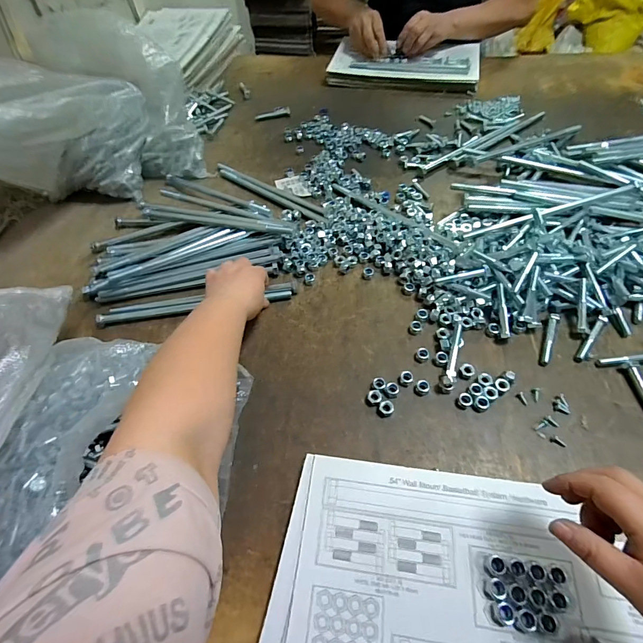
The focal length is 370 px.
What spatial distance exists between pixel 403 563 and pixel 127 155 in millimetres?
724

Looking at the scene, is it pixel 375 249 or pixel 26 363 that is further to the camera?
pixel 375 249

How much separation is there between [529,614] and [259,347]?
35.8 centimetres

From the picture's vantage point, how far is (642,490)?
0.811 ft

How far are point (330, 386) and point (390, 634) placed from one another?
231mm

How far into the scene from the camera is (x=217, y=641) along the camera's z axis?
1.017ft

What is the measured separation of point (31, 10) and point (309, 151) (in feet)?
1.901

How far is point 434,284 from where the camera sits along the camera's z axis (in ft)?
1.641

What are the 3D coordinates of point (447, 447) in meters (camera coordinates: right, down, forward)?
(0.134, 0.134, 0.392)

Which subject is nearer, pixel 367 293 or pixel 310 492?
pixel 310 492

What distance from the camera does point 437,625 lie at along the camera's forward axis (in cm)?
30.3

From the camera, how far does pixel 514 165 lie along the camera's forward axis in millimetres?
652

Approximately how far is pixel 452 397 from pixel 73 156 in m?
0.701

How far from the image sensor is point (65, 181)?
64.6 cm

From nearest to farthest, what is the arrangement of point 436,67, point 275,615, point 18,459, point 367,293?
1. point 275,615
2. point 18,459
3. point 367,293
4. point 436,67

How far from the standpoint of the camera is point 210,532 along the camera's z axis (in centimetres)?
21.0

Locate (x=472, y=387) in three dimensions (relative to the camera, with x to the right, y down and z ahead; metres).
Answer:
(0.174, 0.076, 0.423)

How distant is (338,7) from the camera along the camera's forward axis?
0.947 metres

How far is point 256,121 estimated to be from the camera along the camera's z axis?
82.0cm

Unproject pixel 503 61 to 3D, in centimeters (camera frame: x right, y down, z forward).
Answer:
(47.2, -67.3, 94.9)

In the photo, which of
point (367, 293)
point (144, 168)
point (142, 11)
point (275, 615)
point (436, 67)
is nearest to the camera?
point (275, 615)

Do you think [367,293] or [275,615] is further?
[367,293]

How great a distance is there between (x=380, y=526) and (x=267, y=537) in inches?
4.30
